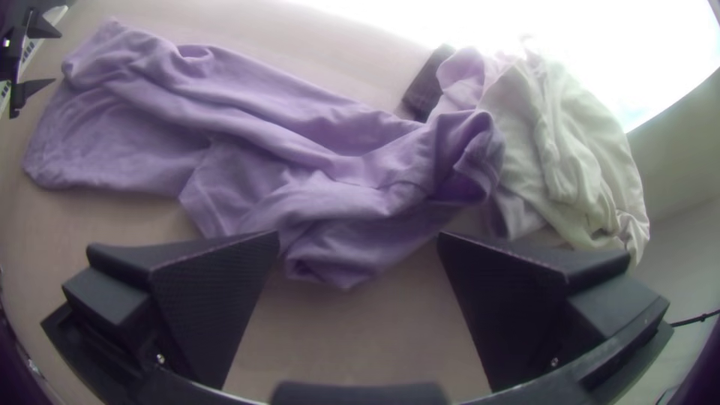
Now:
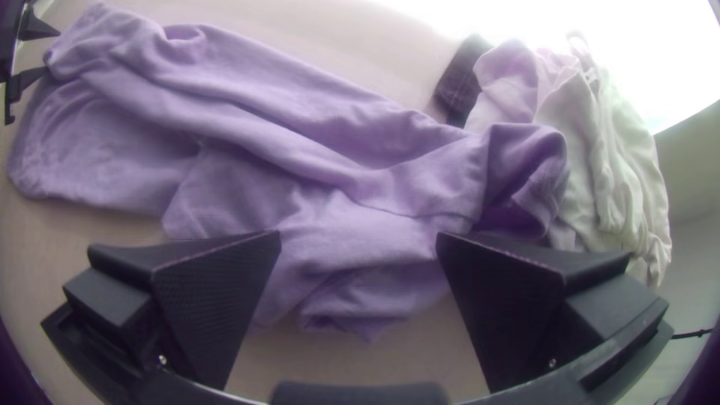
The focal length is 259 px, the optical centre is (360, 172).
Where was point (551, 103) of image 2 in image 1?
[491, 93]
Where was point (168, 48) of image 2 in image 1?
[183, 64]
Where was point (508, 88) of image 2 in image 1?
[463, 87]
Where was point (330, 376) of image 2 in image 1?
[315, 339]
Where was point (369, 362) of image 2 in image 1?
[349, 326]
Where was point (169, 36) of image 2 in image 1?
[183, 54]
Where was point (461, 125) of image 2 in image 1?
[423, 121]
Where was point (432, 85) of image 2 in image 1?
[402, 91]
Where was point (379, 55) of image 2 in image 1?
[357, 68]
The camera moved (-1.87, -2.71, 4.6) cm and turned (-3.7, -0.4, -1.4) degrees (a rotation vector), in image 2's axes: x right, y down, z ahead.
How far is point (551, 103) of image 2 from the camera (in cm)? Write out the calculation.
Match in image 1: (491, 93)
Lens distortion: too large to triangulate
Depth ≈ 13.6 cm
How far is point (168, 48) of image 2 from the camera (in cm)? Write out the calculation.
Match in image 1: (183, 64)
Lens distortion: too large to triangulate
Depth ≈ 16.3 cm
